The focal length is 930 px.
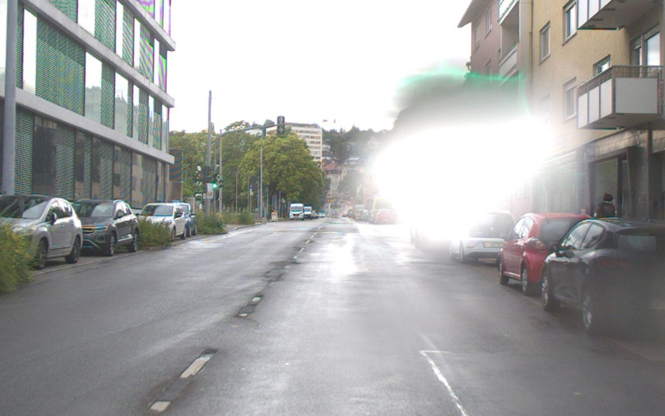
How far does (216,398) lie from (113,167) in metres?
41.4

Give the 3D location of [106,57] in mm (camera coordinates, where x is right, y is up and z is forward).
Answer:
(-10688, 6806, 44656)

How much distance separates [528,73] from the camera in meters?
38.7

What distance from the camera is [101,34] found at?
147ft

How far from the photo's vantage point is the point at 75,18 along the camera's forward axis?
4062 cm

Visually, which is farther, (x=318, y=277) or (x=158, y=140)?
(x=158, y=140)

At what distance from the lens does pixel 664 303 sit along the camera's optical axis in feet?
37.4

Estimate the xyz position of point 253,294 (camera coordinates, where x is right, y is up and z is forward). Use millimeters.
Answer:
(-1377, -1428, 16365)

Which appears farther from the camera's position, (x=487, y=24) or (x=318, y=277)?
(x=487, y=24)

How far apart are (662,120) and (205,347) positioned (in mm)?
16678

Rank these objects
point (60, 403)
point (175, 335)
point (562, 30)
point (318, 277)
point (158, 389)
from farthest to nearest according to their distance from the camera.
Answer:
point (562, 30), point (318, 277), point (175, 335), point (158, 389), point (60, 403)

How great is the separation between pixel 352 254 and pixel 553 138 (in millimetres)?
9723

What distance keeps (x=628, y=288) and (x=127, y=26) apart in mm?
42140

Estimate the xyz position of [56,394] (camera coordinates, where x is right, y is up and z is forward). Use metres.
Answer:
(-2.23, -1.44, 7.66)

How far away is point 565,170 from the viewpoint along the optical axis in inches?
1271

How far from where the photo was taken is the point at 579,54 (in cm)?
3104

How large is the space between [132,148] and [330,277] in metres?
31.9

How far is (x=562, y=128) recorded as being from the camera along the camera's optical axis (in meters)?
33.6

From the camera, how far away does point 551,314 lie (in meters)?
14.2

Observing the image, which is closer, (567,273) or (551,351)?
(551,351)

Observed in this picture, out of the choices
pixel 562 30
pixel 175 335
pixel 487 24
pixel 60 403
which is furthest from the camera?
pixel 487 24

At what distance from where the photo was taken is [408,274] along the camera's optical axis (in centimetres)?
2146

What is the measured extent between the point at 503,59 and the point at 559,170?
11.5 meters
